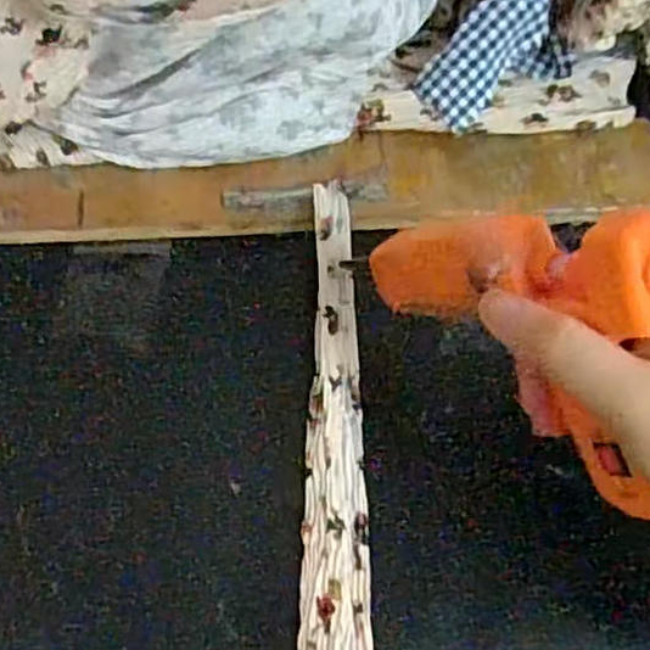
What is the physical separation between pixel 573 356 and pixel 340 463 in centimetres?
10.2

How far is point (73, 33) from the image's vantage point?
1.166ft

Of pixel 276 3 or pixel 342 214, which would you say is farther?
pixel 342 214

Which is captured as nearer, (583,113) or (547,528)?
(547,528)

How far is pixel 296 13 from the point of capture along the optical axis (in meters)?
0.354

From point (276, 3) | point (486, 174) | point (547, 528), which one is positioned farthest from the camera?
point (486, 174)

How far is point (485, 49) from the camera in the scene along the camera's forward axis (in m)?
0.417

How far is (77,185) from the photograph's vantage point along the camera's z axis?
0.387m

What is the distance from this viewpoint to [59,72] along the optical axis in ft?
1.162

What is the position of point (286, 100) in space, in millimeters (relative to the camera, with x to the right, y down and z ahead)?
(-19, -106, 397)

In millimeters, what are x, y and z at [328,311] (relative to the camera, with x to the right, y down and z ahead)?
(1, -6, 361)

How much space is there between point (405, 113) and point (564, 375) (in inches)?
7.84

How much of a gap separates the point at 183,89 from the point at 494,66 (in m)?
0.155

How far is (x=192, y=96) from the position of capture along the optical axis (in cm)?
37.9

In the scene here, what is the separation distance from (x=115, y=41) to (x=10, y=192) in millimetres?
86

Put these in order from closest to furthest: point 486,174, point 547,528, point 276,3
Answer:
point 276,3 → point 547,528 → point 486,174

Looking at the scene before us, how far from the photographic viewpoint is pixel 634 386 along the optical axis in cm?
26.1

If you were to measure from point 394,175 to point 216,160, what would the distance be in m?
0.089

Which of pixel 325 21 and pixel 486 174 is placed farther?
pixel 486 174

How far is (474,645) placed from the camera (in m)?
0.384

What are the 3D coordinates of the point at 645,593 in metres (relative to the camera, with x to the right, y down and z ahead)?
(0.138, 0.117, 0.354)

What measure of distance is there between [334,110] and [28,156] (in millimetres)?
149

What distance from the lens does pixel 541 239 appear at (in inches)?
11.28
